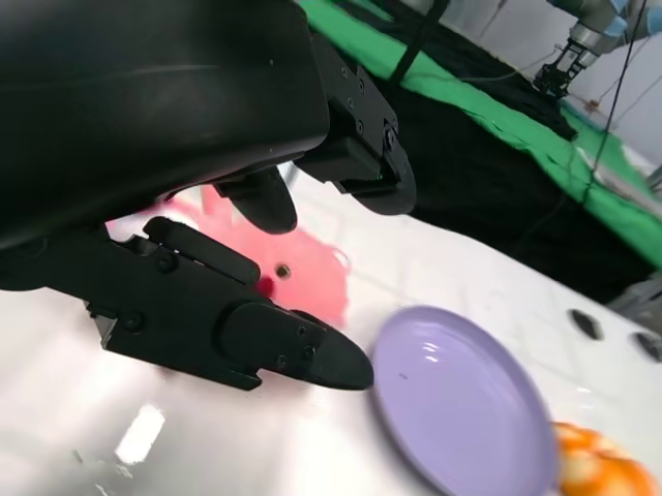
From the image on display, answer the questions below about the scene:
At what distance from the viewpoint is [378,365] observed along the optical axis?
37.5cm

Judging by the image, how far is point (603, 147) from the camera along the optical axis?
4.011 ft

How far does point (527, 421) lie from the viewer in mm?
405

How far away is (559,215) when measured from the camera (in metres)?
0.883

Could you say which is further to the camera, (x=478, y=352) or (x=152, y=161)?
(x=478, y=352)

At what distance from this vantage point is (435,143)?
0.865m

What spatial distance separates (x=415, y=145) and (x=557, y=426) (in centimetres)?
60.8

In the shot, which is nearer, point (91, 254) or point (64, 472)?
point (91, 254)

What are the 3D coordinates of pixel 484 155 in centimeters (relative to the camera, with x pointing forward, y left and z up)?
(85.8, -31.0, 19.5)

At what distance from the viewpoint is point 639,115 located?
1.767m

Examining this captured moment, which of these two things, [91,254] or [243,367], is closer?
[91,254]

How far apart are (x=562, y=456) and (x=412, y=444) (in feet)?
0.543

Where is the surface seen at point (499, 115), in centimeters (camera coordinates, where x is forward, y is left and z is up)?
(89.7, -35.7, 29.3)

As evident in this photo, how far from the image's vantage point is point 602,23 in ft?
3.497

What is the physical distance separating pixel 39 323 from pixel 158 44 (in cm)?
28.9

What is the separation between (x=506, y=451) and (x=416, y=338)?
0.131m

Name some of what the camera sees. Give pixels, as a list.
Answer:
- doll [300, 265]

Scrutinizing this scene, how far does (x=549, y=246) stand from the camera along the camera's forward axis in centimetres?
92.3
